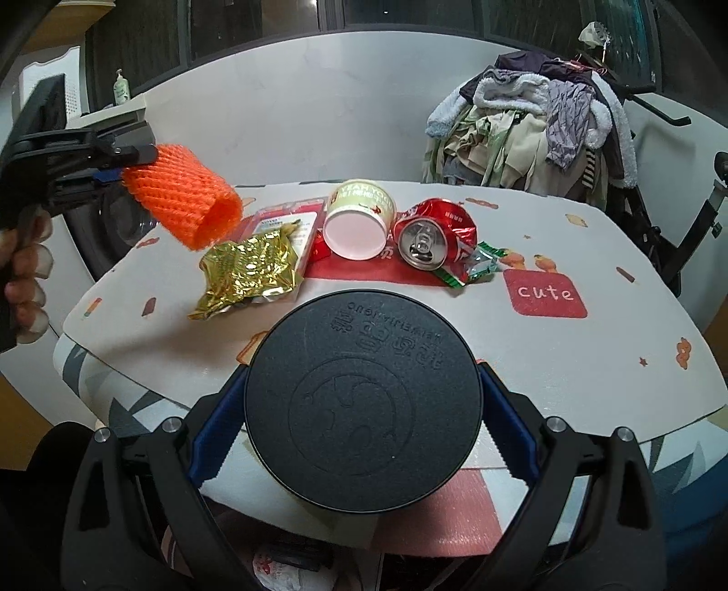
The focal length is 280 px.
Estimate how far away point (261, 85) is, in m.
0.88
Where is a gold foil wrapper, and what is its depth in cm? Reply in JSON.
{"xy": [250, 272], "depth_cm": 24.4}
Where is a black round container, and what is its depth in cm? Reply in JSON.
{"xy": [361, 408], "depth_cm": 9.2}
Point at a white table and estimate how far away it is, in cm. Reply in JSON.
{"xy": [592, 363], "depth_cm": 18.3}
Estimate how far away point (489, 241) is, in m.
0.34
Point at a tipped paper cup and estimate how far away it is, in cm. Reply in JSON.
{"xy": [359, 218], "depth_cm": 28.8}
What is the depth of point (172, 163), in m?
0.17
